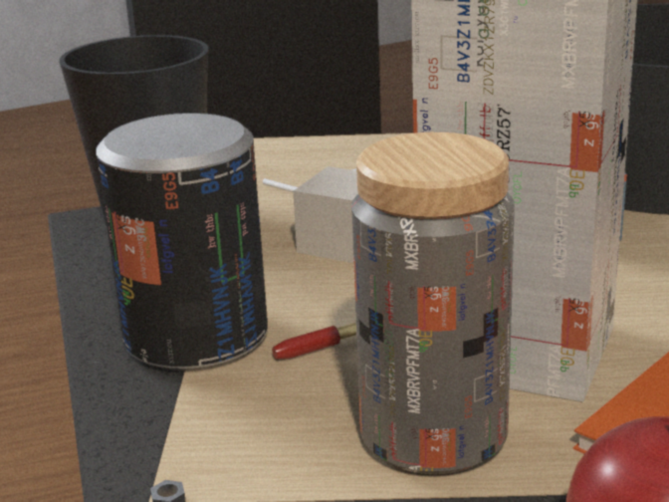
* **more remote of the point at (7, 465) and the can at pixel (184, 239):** the point at (7, 465)
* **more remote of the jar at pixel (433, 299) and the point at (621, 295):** the point at (621, 295)
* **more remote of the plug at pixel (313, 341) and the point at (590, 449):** the plug at pixel (313, 341)
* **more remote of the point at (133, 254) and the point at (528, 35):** the point at (133, 254)
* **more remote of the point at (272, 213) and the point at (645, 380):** the point at (272, 213)
